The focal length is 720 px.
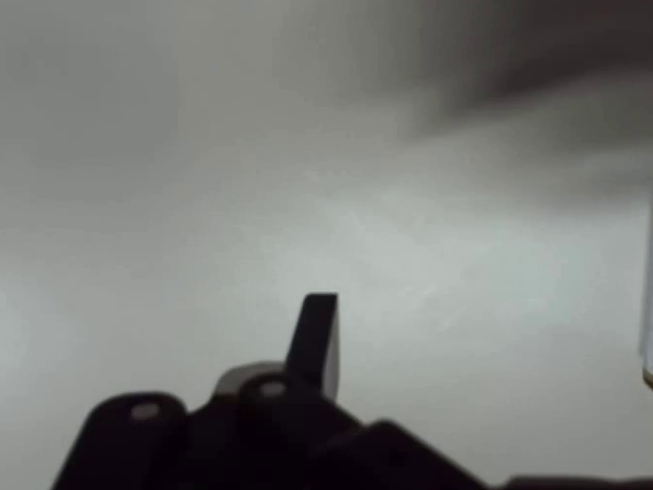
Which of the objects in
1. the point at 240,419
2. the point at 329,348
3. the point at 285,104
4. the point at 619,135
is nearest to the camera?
the point at 240,419

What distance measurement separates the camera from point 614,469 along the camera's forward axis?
261 mm

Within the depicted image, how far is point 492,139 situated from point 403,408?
11.1 centimetres

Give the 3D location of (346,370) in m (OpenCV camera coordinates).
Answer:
(0.008, 0.049, 0.279)

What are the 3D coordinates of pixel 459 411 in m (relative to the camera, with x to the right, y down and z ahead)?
(0.051, 0.064, 0.271)

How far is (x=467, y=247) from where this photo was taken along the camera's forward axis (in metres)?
0.249

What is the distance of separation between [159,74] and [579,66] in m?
0.143

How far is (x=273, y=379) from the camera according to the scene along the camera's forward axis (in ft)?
0.389

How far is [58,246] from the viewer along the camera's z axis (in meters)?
0.296

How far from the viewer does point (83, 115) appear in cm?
27.3

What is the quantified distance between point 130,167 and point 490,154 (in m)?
0.133

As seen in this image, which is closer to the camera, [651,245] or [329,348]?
[329,348]

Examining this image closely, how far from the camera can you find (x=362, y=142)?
24.7cm

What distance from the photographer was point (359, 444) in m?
0.094

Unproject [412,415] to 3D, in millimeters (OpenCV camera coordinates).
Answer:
(34, 66, 278)

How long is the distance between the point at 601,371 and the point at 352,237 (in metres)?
0.102

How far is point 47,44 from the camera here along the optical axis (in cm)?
26.8

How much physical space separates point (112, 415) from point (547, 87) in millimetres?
171

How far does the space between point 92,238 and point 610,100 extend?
199 mm

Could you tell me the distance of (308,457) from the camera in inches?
3.80

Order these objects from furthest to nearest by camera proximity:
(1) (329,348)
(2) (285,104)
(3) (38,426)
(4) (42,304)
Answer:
(3) (38,426), (4) (42,304), (2) (285,104), (1) (329,348)

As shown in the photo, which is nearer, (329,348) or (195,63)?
(329,348)
